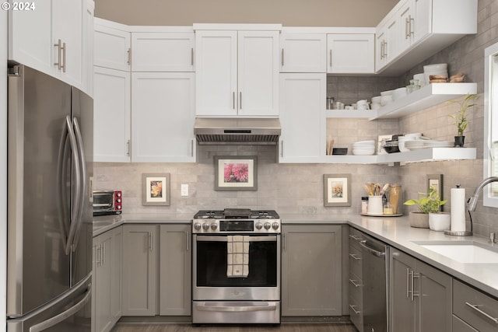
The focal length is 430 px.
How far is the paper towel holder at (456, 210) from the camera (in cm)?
284.2
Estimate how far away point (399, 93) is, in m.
3.759
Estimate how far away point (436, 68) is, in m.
3.215
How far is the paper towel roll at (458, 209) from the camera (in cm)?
283.6
